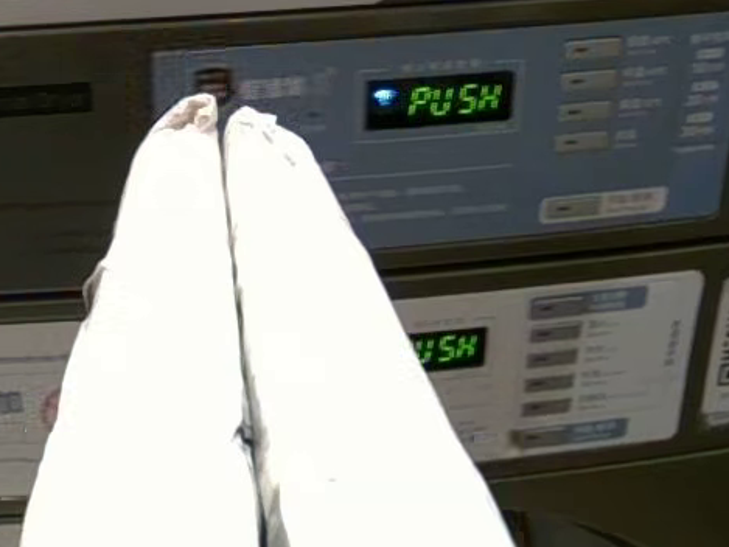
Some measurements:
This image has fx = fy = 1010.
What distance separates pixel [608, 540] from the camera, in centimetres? The camera is 65.6 cm from pixel [608, 540].
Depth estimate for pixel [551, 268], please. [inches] Around 21.6 in.
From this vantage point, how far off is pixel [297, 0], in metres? I'd say 0.451 m.
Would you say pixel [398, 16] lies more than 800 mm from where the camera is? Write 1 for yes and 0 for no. 0
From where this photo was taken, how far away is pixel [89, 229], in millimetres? I'd say 474 mm.
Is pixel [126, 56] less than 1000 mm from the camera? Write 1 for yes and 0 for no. 1
